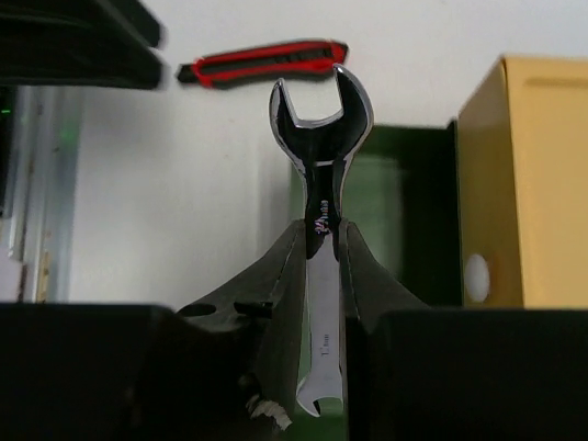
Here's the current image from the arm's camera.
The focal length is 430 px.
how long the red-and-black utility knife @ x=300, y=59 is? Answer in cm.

about 15.9 centimetres

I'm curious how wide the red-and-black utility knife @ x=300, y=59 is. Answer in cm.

about 3.0 centimetres

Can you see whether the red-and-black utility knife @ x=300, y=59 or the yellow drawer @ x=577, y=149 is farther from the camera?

the red-and-black utility knife

